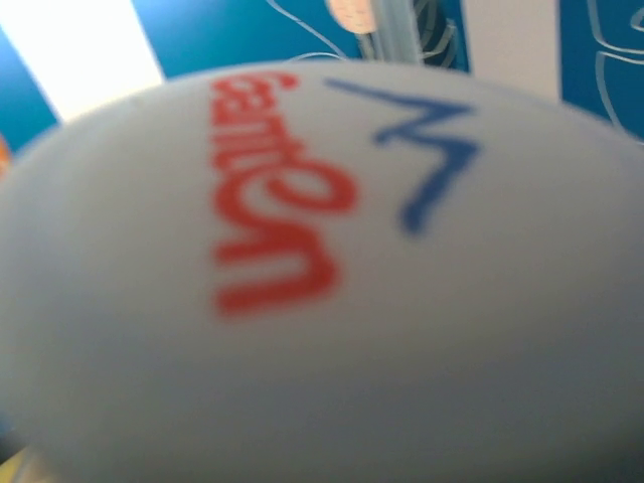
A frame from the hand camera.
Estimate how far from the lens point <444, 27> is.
39.7 centimetres from the camera.
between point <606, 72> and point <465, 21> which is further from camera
The farther one is point <465, 21>.
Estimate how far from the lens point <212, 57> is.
Roughly 45.0 centimetres from the viewpoint.
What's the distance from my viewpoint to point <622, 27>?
The depth is 22.9 centimetres.
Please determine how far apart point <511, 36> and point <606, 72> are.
My estimate is 9.2 centimetres.
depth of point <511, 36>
That's 31.4 centimetres.
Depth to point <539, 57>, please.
29.4 centimetres, roughly.
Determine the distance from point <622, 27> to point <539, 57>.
Best guess: 6.8 centimetres.
